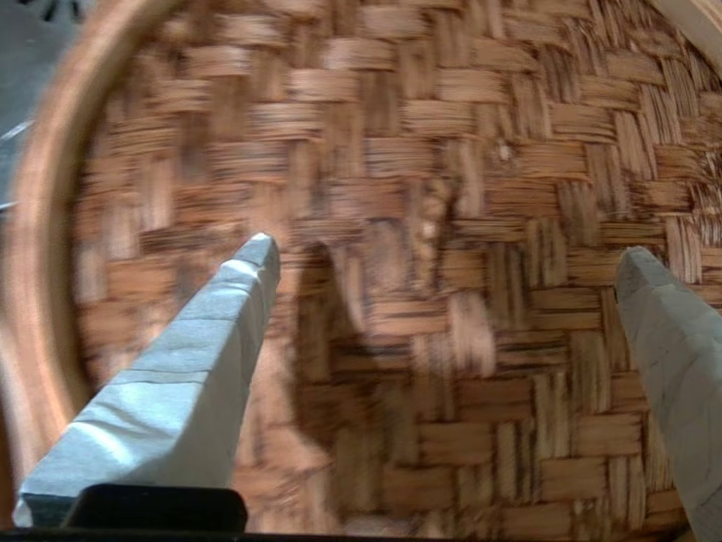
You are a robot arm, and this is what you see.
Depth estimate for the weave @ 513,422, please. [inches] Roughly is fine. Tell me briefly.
It's about 6 inches away.
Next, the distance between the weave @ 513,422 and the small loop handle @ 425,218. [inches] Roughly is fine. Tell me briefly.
That's roughly 3 inches.
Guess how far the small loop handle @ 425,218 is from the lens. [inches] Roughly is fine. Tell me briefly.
The camera is 6 inches from the small loop handle @ 425,218.
